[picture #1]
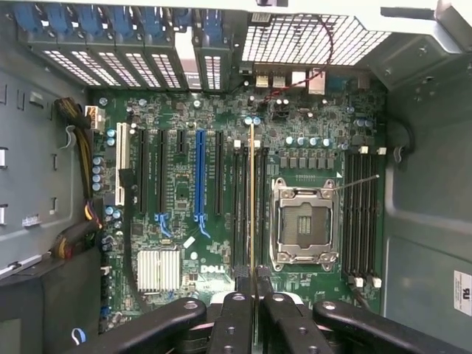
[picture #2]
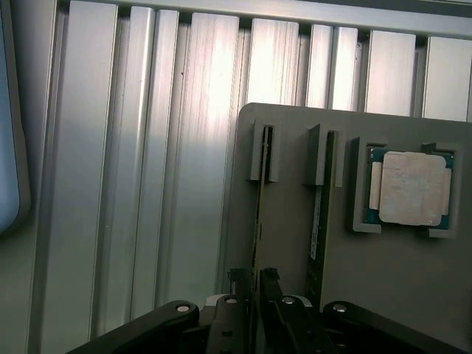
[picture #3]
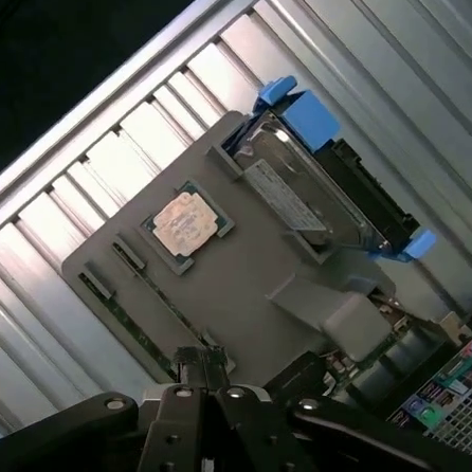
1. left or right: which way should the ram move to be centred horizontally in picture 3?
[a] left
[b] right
b
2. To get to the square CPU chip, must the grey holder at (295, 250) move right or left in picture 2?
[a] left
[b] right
b
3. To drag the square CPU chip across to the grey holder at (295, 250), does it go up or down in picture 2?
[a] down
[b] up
a
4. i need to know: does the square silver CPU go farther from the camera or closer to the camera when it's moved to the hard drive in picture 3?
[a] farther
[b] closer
b
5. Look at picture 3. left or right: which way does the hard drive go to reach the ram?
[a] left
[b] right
a
